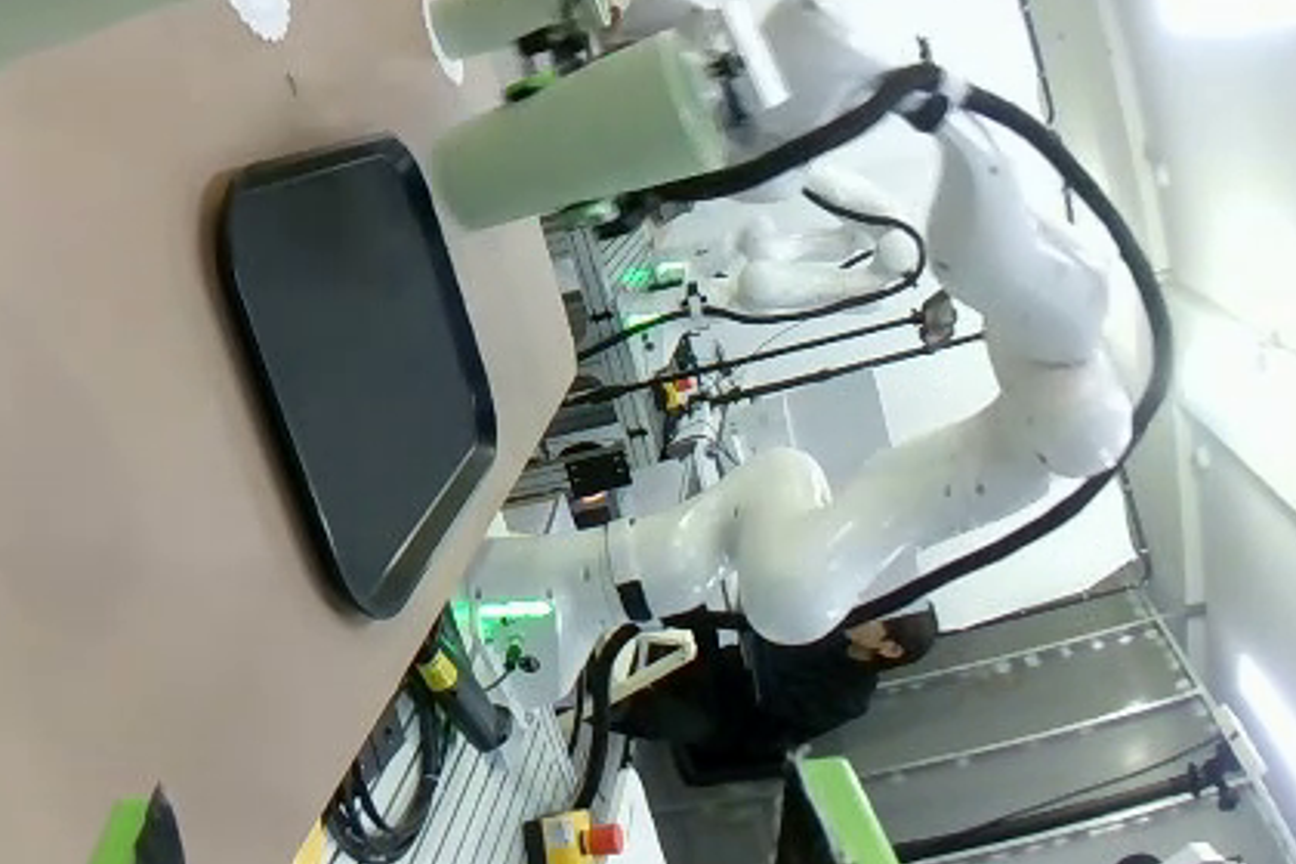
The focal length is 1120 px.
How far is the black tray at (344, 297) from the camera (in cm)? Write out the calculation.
True size ≈ 26.3 cm
Edge pixels: (298, 157), (431, 555)
Size in the image = √((431 − 298)² + (555 − 157)²) = 420 px
Depth = focal length × true size / size in the image = 1120 × 26.3 / 420 = 70.1 cm
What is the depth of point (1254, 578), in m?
3.532
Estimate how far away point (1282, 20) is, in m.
2.614
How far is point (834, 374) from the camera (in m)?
2.933
